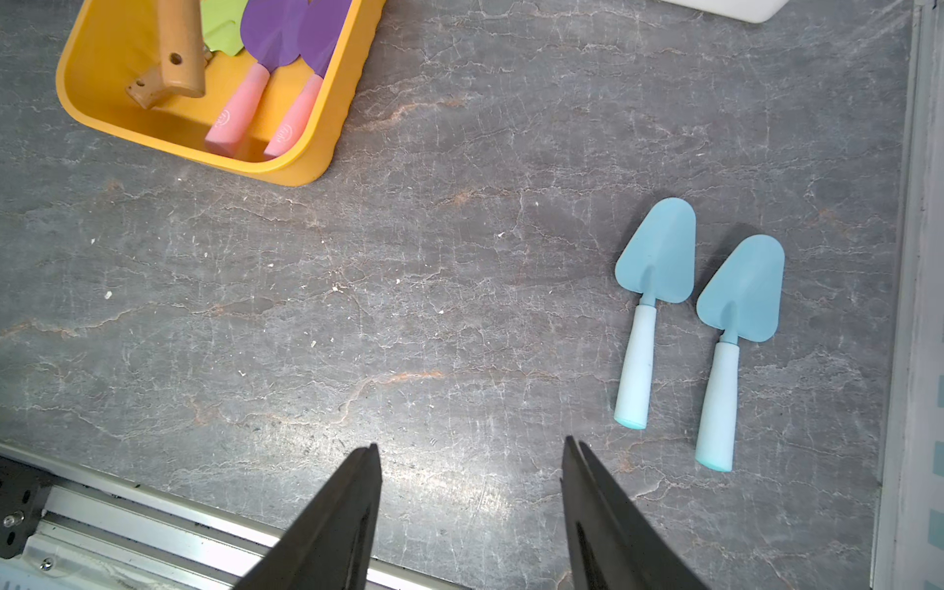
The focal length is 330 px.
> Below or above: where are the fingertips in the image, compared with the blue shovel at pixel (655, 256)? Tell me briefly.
In the image, the fingertips are below the blue shovel at pixel (655, 256).
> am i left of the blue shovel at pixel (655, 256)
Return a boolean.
true
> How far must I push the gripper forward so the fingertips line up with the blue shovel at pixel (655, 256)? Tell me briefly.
About 9.3 inches along the axis.
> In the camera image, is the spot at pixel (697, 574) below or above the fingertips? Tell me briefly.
The spot at pixel (697, 574) appears below the fingertips in the camera image.
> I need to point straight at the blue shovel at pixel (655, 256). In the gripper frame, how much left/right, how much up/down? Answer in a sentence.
Move the gripper 7.1 inches right and 1.2 inches down.
